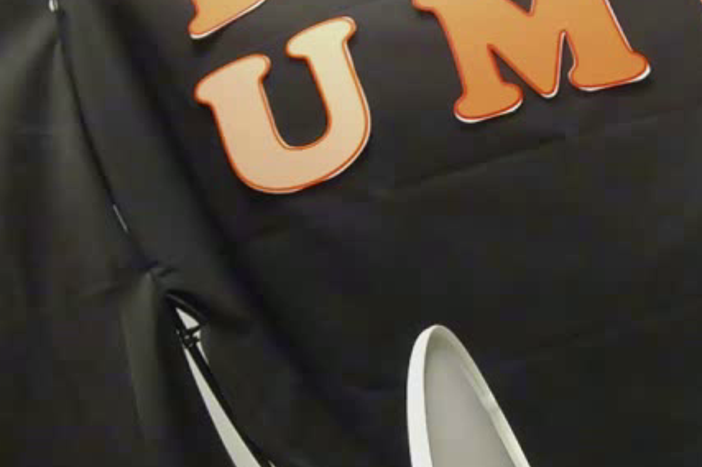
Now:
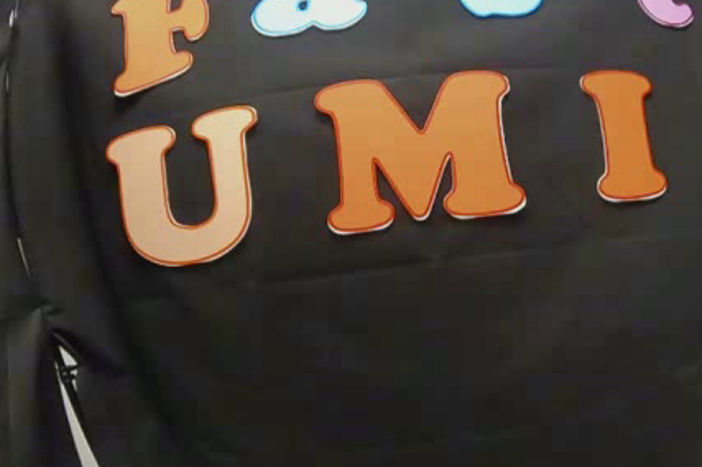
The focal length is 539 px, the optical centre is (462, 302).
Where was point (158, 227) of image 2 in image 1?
[269, 155]
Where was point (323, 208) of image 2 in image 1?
[446, 100]
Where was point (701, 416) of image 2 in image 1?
out of view
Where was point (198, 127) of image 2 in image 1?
[293, 47]
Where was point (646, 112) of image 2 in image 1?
out of view
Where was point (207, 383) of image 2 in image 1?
[351, 312]
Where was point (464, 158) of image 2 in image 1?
[579, 33]
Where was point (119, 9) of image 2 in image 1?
out of view
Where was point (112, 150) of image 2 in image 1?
[202, 90]
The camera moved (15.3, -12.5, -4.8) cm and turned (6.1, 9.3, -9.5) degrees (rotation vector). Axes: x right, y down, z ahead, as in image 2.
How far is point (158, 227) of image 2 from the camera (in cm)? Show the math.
Match in image 1: (269, 155)
Lens distortion: too large to triangulate
Estimated depth ~ 101.4 cm
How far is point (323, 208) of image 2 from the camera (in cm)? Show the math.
Match in image 1: (446, 100)
Lens distortion: too large to triangulate
Estimated depth ~ 103.2 cm
